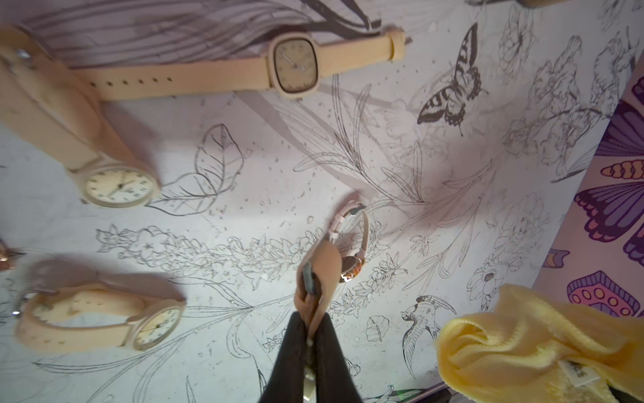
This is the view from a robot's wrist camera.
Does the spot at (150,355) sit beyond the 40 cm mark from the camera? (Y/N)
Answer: N
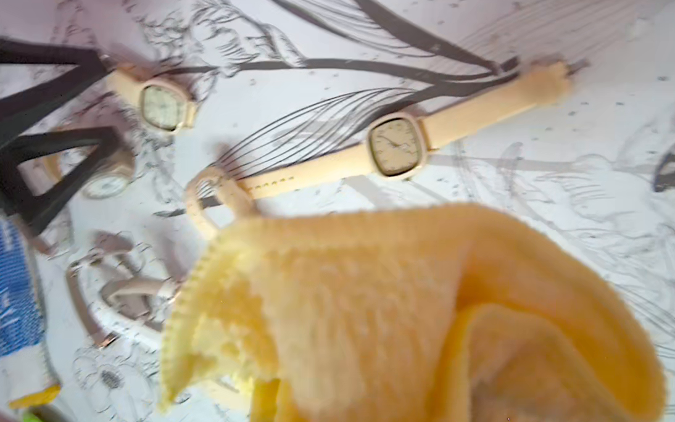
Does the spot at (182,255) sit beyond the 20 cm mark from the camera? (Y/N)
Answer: Y
